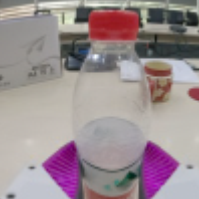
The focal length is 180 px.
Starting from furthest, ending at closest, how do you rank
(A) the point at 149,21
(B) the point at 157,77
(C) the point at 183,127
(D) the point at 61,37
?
1. (A) the point at 149,21
2. (D) the point at 61,37
3. (B) the point at 157,77
4. (C) the point at 183,127

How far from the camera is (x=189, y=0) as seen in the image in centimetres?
471.8

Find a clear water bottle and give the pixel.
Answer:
[109, 119]

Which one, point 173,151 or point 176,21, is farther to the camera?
point 176,21

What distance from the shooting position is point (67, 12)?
456.1 centimetres

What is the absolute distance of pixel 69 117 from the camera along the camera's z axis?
413mm

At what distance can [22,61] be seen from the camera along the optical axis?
20.51 inches

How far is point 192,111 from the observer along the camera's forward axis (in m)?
0.408

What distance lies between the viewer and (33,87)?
550 mm

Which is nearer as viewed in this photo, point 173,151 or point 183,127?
point 173,151

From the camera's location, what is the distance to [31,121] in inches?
15.52

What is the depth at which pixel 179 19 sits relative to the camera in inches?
183.95

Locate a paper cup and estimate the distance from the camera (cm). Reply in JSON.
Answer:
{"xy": [159, 79], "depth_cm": 42.0}

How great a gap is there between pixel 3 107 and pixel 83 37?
1.423 metres

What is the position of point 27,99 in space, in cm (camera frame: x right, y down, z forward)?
(-21.0, 0.6, 48.2)

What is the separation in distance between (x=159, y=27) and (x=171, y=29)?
36.6 centimetres

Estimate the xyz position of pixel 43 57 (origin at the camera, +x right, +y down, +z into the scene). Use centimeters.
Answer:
(-18.9, -13.4, 55.1)

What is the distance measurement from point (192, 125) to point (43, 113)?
0.356 meters

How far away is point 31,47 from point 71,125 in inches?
11.72
